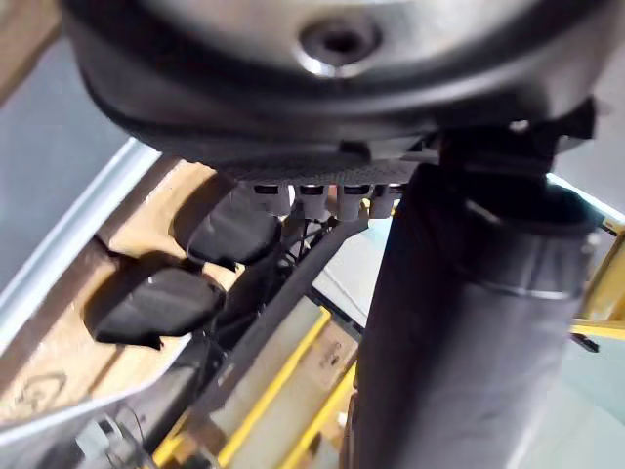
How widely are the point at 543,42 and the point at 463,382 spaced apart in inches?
2.03

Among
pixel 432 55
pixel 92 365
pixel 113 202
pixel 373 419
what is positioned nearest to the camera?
pixel 432 55

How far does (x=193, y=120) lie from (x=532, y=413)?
7.8cm

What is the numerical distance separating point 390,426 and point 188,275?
0.506 metres

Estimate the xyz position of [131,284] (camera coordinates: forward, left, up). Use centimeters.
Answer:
(39.8, 26.5, -4.5)

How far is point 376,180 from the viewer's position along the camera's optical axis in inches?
3.29

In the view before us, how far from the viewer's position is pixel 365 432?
0.070m

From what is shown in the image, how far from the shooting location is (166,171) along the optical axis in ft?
1.242

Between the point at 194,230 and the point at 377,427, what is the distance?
0.425 metres

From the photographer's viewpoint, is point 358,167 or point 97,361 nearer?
point 358,167

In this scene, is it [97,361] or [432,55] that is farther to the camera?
[97,361]

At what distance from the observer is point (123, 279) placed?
0.400 meters

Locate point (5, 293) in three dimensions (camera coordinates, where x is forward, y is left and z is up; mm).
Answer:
(331, 371, -48)

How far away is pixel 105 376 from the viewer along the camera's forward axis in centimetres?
53.6

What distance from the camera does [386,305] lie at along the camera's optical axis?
0.203 ft

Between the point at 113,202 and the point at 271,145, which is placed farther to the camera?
the point at 113,202

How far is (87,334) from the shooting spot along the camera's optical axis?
0.438 meters

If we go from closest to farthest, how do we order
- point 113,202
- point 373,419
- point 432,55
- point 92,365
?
point 432,55, point 373,419, point 113,202, point 92,365

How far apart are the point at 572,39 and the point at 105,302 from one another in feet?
1.611

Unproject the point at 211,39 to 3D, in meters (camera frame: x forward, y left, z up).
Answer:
(0.040, 0.016, 0.029)

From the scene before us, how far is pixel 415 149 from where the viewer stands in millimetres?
55

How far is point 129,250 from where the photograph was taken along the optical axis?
1.337ft

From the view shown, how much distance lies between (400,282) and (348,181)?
0.134 ft
